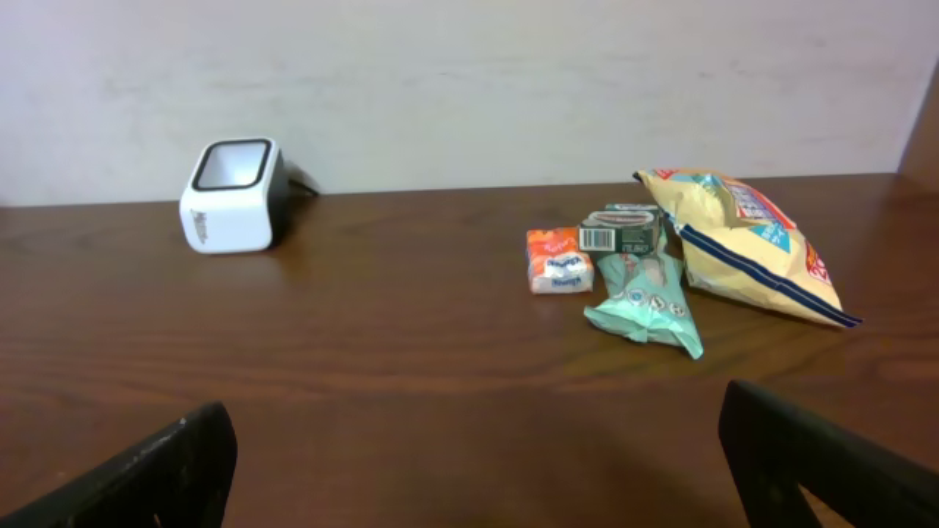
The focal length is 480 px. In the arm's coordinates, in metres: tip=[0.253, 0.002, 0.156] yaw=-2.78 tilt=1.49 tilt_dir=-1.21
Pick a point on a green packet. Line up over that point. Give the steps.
Green packet: at (643, 314)
Going straight down, the gripper lands: below the image
Offset right in the image ≈ 0.122 m
Offset up in the image ≈ 0.212 m
Image right, in the arm's axes = (cos(yaw), sin(yaw)) = (cos(-2.78), sin(-2.78)) = (-0.935, -0.354)
Image up, in the arm's axes = (-sin(yaw), cos(yaw)) = (0.354, -0.935)
Move = offset right · image right + offset up · image up = 0.122 · (-0.935, -0.354) + 0.212 · (0.354, -0.935) = (-0.039, -0.241) m
New position = tip + move = (0.253, 0.002) + (-0.039, -0.241) = (0.214, -0.239) m
Length of the move = √((-0.039)² + (-0.241)²) = 0.244 m
Lined up to begin with (within 0.02 m)? 0.244 ≥ 0.02, so no
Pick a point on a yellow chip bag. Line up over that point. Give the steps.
Yellow chip bag: at (754, 263)
Going straight down, the gripper lands: below the image
Offset right in the image ≈ 0.208 m
Offset up in the image ≈ 0.239 m
Image right, in the arm's axes = (cos(yaw), sin(yaw)) = (cos(-2.78), sin(-2.78)) = (-0.935, -0.354)
Image up, in the arm's axes = (-sin(yaw), cos(yaw)) = (0.354, -0.935)
Move = offset right · image right + offset up · image up = 0.208 · (-0.935, -0.354) + 0.239 · (0.354, -0.935) = (-0.110, -0.297) m
New position = tip + move = (0.253, 0.002) + (-0.110, -0.297) = (0.143, -0.295) m
Length of the move = √((-0.110)² + (-0.297)²) = 0.317 m
Lined up to begin with (within 0.02 m)? 0.317 ≥ 0.02, so no
